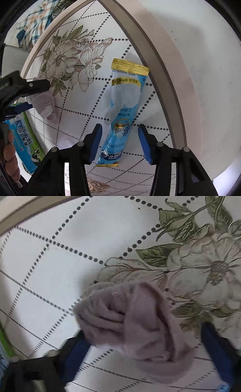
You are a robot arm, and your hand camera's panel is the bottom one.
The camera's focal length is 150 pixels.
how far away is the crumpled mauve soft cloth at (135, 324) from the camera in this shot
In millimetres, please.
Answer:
Estimated at 96 mm.
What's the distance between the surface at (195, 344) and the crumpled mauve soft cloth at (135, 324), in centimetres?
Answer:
Approximately 7.0 cm.
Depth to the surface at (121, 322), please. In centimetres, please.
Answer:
Close to 10.0 cm.
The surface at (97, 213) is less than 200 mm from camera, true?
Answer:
yes
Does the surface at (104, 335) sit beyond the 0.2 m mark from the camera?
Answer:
no
